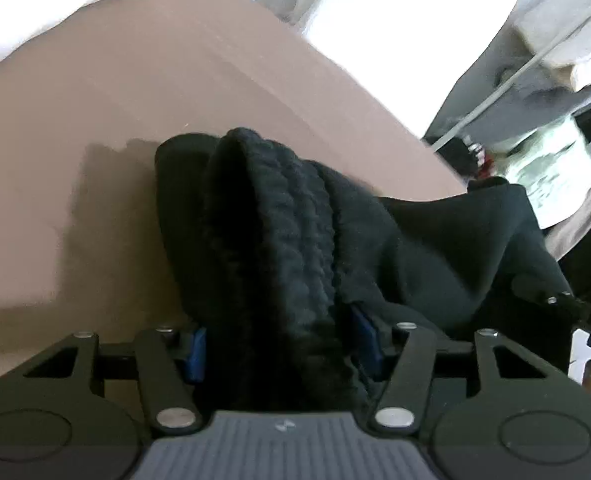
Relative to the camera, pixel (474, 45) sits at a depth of 30.2 inches.
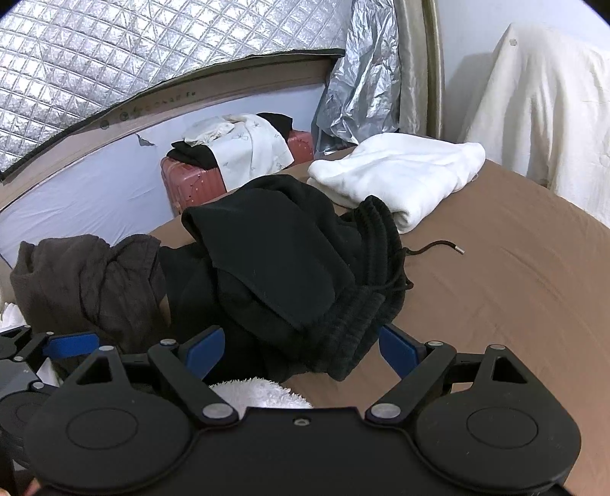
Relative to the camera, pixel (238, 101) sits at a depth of 36.6 inches.
